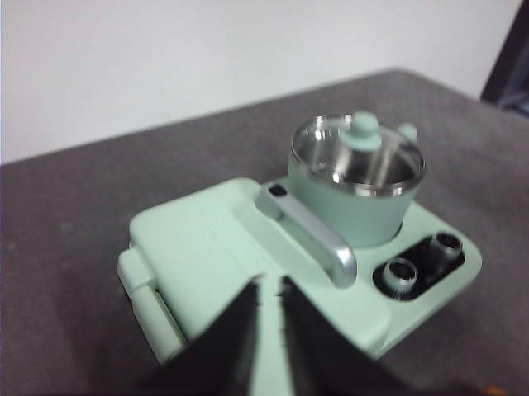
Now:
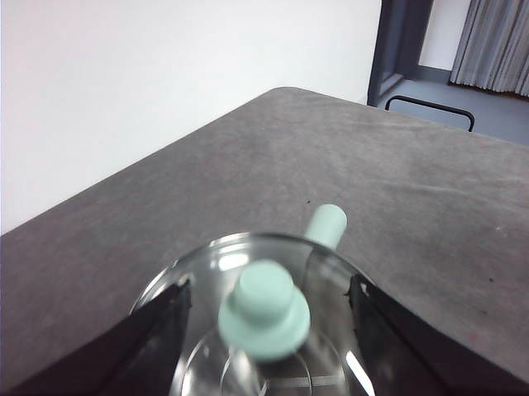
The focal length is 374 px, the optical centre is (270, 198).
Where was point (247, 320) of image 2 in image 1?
[352, 134]
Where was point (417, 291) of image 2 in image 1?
[456, 206]
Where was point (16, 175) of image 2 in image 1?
[216, 81]
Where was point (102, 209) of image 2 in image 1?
[257, 116]
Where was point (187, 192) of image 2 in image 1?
[311, 120]
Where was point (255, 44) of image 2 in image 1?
[387, 29]
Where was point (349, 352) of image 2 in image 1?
[396, 185]
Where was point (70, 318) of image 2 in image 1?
[236, 162]
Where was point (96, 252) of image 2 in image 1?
[251, 137]
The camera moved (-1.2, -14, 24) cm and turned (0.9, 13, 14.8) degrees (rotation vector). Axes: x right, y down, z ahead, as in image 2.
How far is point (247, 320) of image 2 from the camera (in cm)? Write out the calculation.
Same point in image 1: (352, 134)
Lens distortion: small
Without the rotation = (352, 134) rotated by (-0.9, -13, -14.8) degrees = (249, 133)
Parallax in y = 133 − 320 = -187 px
Pixels from centre = 133 − 198 = -65 px
Depth = (focal length × move down − pixels from centre × move ahead) ÷ parallax = (374 × (-14) − (-65) × 24) ÷ (-187) = (-5236 − (-1560)) ÷ (-187) = -3676 ÷ (-187) = 19.7 cm
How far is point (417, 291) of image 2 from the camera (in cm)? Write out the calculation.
Same point in image 1: (456, 206)
Lens distortion: small
Without the rotation = (456, 206) rotated by (-0.9, -13, -14.8) degrees = (357, 177)
Parallax in y = 177 − 291 = -114 px
Pixels from centre = 177 − 198 = -21 px
Depth = (focal length × move down − pixels from centre × move ahead) ÷ parallax = (374 × (-14) − (-21) × 24) ÷ (-114) = (-5236 − (-504)) ÷ (-114) = -4732 ÷ (-114) = 41.5 cm
